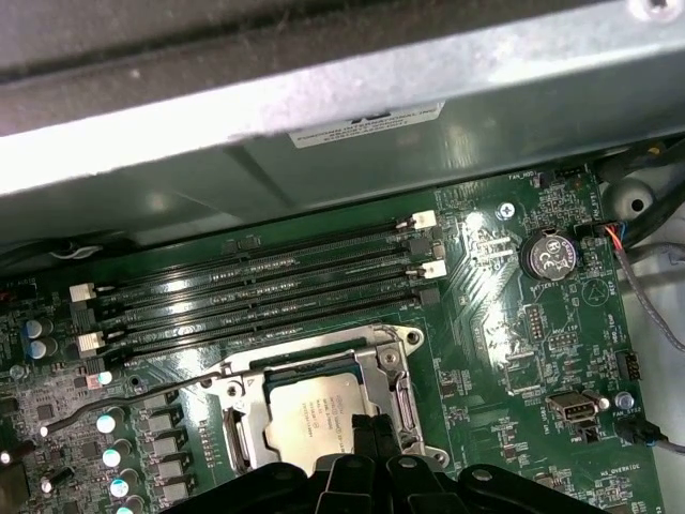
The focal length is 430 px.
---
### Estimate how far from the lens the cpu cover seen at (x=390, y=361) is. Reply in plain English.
It's roughly 0.182 meters from the lens.

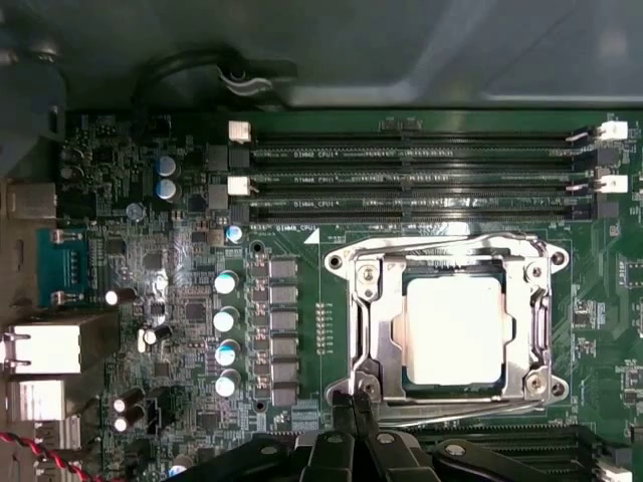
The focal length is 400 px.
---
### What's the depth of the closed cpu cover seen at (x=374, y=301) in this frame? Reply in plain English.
0.160 meters.

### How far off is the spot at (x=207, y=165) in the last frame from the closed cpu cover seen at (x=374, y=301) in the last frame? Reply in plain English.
About 0.087 meters.

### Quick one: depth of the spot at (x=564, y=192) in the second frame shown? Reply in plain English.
0.164 meters.

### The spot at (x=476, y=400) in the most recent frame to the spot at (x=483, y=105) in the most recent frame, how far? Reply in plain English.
About 0.123 meters, straight-line.

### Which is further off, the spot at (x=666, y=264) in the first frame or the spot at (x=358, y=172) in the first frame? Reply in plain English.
The spot at (x=666, y=264) in the first frame lies farther out.

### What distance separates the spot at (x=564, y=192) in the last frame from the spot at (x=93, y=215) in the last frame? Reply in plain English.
That's roughly 0.195 meters.

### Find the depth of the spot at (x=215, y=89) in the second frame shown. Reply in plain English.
The depth is 0.147 meters.

